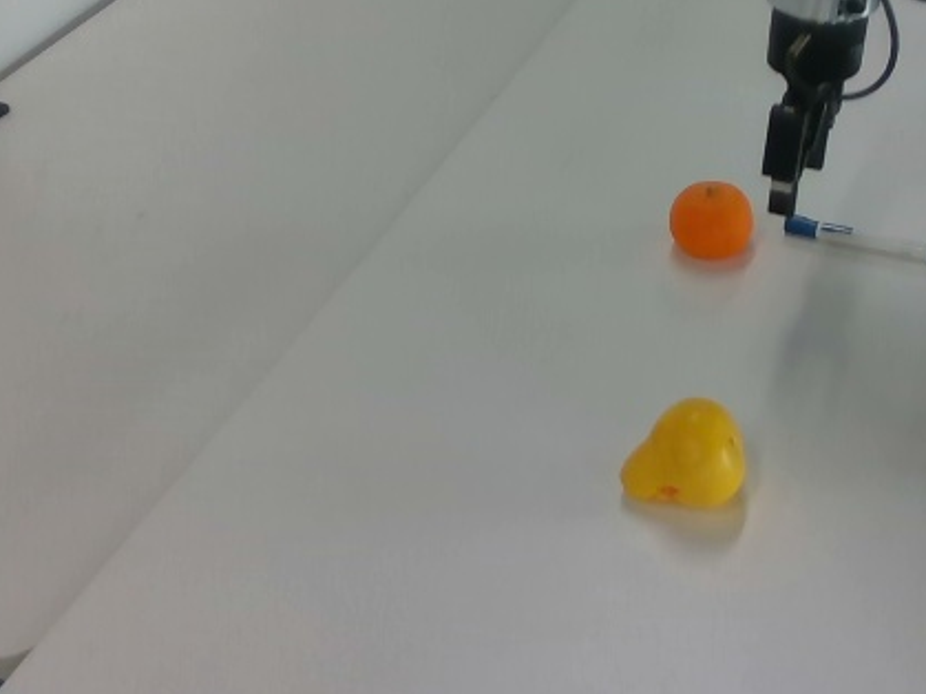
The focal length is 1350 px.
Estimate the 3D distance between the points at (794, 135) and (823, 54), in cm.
6.5
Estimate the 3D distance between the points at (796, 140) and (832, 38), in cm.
8.0
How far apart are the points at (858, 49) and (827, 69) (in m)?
0.030
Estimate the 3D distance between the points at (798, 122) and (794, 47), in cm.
5.8
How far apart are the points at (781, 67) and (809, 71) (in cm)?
2.4
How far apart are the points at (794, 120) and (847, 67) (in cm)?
6.1
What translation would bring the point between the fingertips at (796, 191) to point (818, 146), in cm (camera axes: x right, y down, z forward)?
2.2, -3.9, 2.0
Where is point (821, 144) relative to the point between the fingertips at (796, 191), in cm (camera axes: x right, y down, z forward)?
2.4, -4.0, 1.8
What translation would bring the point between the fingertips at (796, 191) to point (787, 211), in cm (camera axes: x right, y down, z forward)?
-1.5, 1.8, -4.8
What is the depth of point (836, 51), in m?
1.021
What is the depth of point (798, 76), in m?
1.035
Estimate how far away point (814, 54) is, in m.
1.023
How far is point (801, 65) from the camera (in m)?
1.030
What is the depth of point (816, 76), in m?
1.031
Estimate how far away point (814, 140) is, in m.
1.057
